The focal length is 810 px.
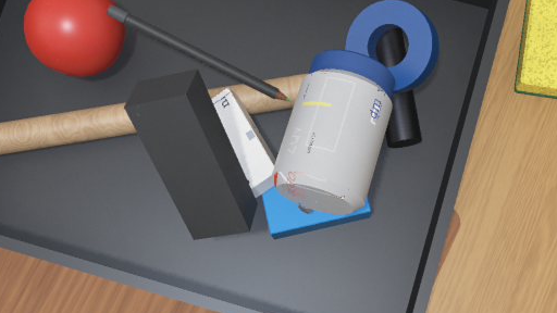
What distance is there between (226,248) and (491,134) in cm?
22.6

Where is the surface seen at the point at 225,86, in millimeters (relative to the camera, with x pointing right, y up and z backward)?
(-42, 56, -655)

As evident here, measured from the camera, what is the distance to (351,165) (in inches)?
20.60

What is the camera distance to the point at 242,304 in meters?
0.615

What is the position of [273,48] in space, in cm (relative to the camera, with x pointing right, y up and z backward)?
(-0.4, 8.7, -65.9)

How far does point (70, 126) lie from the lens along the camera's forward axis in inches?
24.84

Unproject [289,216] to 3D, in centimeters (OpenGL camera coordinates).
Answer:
(0.8, -4.4, -59.2)

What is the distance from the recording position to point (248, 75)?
24.18 inches

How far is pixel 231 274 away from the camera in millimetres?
621

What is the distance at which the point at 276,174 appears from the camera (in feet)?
1.755

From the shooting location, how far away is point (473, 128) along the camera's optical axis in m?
0.558

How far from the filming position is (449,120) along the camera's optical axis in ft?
2.080

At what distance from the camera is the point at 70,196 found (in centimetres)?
64.5
